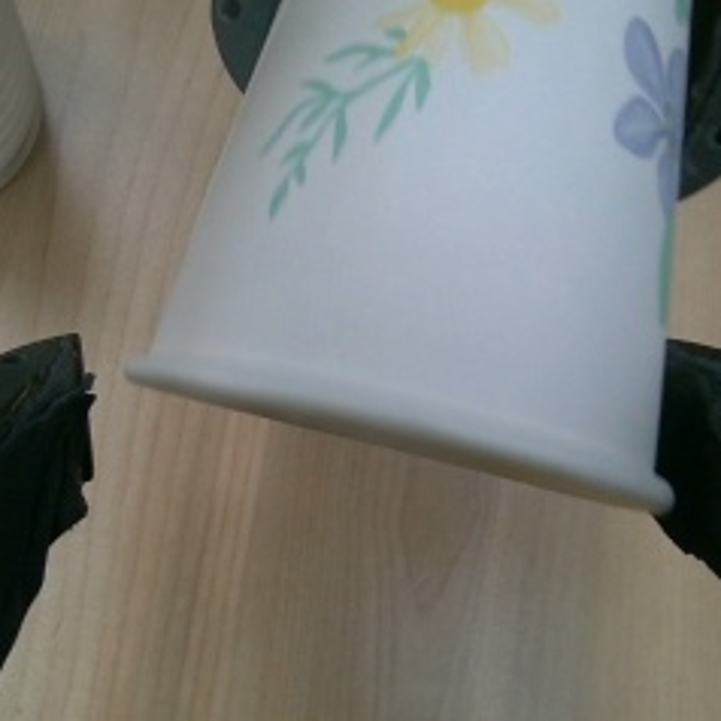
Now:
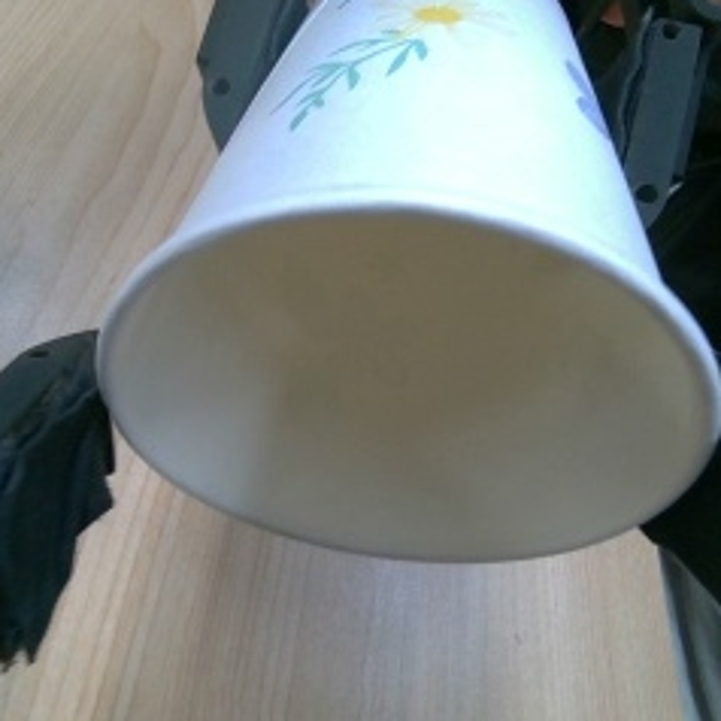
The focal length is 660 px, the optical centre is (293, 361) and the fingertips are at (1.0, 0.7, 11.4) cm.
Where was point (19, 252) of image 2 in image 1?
[82, 60]
